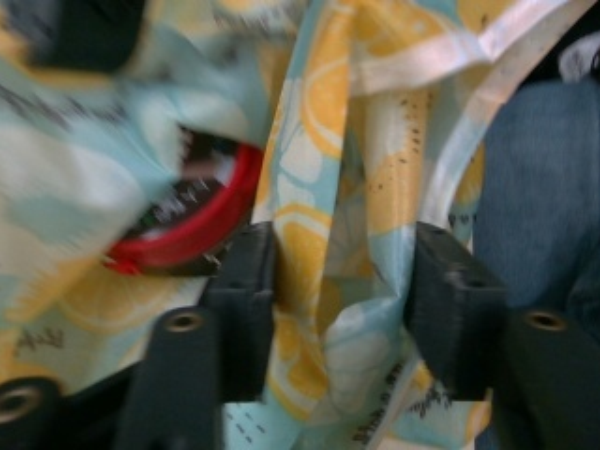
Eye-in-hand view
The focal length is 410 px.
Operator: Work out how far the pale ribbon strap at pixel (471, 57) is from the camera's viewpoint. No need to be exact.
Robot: Approx. 78 mm
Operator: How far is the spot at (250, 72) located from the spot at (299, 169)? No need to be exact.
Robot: Approx. 43 mm
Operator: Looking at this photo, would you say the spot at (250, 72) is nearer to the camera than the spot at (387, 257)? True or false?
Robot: False
